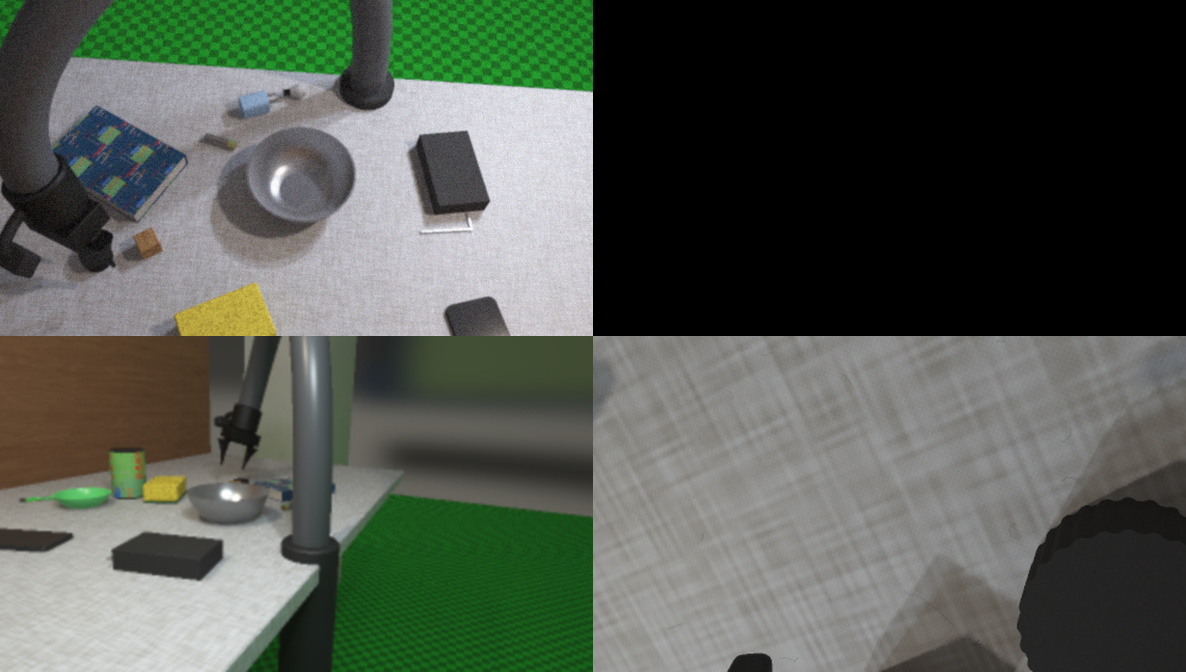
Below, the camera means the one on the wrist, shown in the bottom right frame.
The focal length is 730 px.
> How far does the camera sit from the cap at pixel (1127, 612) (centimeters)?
About 14 centimeters.
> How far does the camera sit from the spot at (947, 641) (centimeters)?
About 17 centimeters.
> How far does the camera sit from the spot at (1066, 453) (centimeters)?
About 15 centimeters.
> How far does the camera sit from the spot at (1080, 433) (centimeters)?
About 15 centimeters.
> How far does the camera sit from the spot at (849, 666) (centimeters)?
About 18 centimeters.
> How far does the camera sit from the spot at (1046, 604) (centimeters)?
About 14 centimeters.
